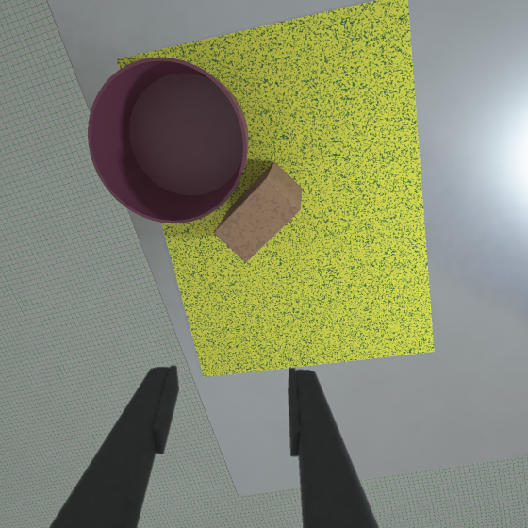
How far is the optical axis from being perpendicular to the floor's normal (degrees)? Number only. 68
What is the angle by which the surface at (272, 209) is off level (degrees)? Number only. 0
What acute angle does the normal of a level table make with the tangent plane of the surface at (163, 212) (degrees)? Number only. 5
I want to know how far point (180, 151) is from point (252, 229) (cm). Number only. 15
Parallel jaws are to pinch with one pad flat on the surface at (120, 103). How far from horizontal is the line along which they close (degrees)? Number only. 6
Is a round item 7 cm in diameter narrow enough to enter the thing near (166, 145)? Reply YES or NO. YES
